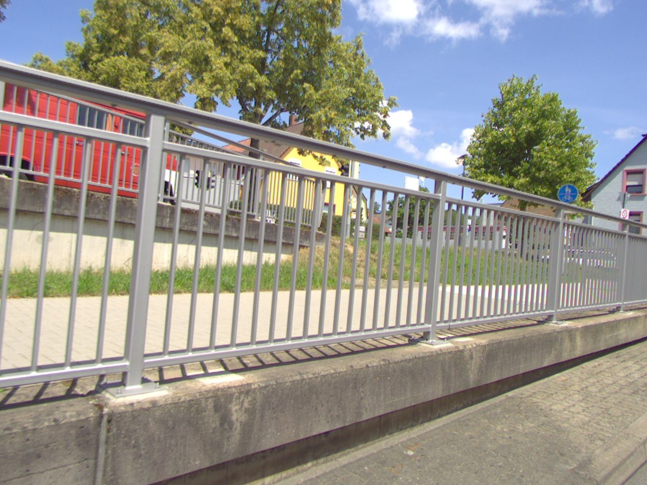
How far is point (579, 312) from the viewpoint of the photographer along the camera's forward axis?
22.2 feet

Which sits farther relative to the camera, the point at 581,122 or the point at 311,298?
the point at 581,122

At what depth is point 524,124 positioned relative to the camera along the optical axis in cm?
2132

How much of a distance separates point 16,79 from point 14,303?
3.36 metres

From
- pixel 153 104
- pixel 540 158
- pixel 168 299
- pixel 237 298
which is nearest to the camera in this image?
pixel 153 104

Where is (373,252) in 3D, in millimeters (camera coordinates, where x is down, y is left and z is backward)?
(65, -324, -3385)

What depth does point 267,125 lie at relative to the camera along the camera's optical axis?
2.64 meters

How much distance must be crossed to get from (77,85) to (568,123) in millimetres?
23881

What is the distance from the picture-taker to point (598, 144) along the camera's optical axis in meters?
21.7

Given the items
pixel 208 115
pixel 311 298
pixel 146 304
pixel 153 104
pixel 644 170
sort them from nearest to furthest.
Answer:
pixel 153 104 < pixel 208 115 < pixel 146 304 < pixel 311 298 < pixel 644 170

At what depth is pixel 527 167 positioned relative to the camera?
2210cm

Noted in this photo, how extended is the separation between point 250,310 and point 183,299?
941 millimetres

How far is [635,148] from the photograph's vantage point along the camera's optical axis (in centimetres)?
3579

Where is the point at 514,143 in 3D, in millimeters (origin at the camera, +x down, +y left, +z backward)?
(-4131, -8219, -22367)

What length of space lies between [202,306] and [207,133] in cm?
379

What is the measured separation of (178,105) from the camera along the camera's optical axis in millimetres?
2244

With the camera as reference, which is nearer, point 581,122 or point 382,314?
point 382,314

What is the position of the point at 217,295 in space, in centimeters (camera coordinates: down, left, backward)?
(66, 138, -630)

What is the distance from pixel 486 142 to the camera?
22956 mm

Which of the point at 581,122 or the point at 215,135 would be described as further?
the point at 581,122

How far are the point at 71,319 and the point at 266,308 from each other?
211 cm

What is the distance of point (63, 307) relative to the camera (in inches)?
178

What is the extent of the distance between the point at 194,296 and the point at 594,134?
69.8 feet
